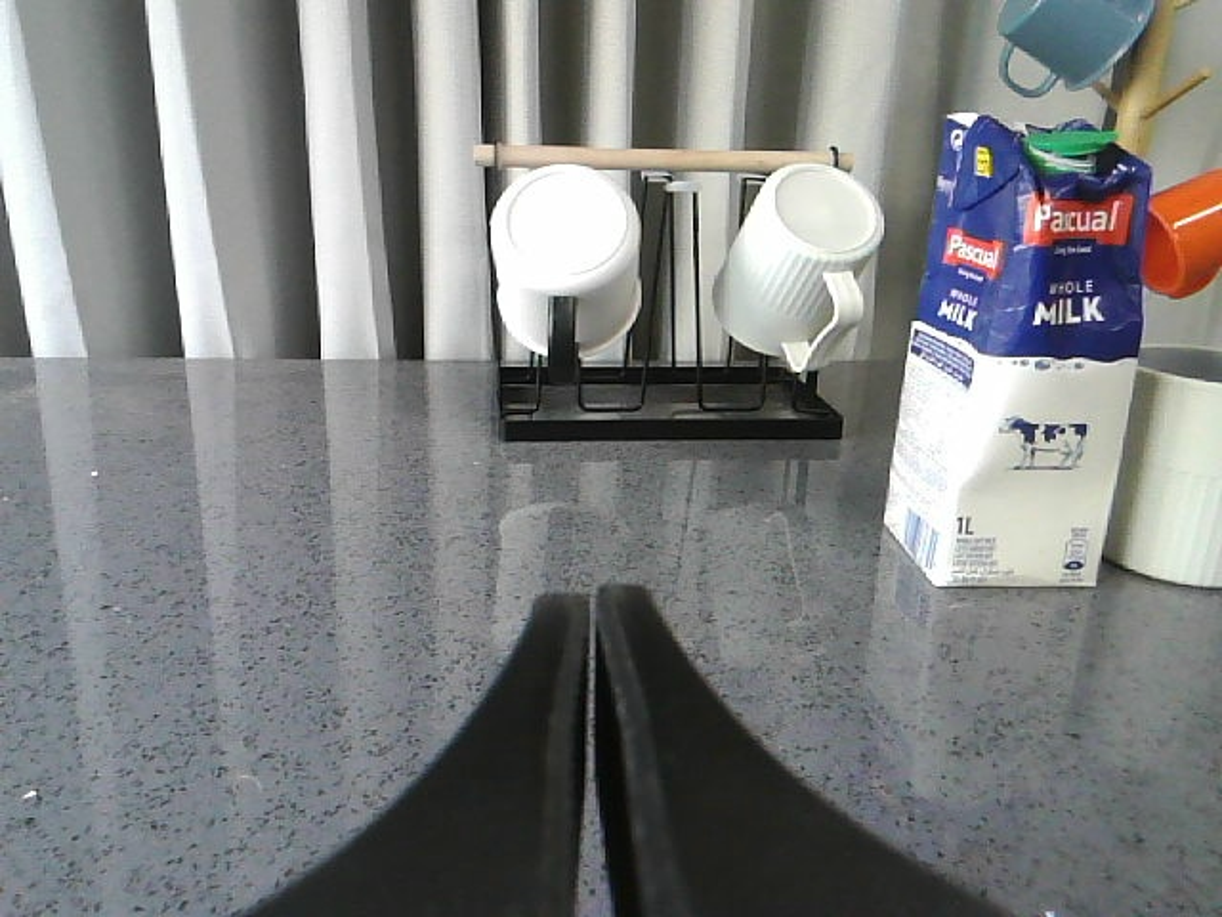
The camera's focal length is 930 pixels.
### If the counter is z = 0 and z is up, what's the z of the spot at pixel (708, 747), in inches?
Measured up from the counter, the spot at pixel (708, 747) is at 6 inches.

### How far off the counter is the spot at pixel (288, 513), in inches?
Relative to the counter, the height of the spot at pixel (288, 513) is 0 inches.

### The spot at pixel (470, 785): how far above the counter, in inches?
Measured up from the counter, the spot at pixel (470, 785) is at 6 inches.

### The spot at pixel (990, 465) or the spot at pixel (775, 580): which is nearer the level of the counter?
The one that's lower is the spot at pixel (775, 580).

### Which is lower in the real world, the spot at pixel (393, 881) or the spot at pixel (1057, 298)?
Of the spot at pixel (393, 881) and the spot at pixel (1057, 298), the spot at pixel (1057, 298) is lower.

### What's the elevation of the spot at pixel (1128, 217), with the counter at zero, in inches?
The spot at pixel (1128, 217) is 6 inches above the counter.

